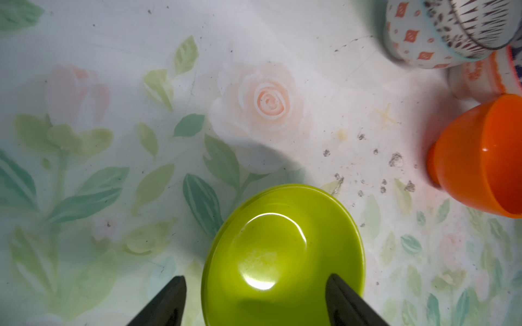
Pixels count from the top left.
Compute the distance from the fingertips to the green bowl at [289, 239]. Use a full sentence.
The gap between the jaw tips and the green bowl is about 69 mm.
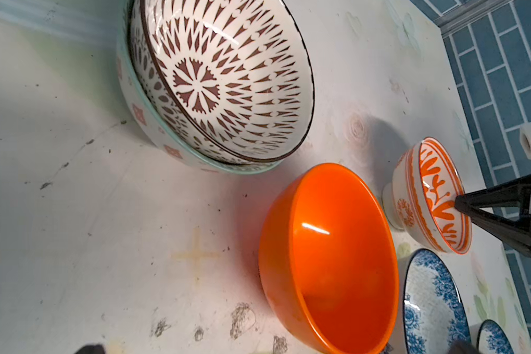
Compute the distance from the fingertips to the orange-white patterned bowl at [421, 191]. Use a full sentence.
The gap between the jaw tips and the orange-white patterned bowl at [421, 191] is about 267 mm.
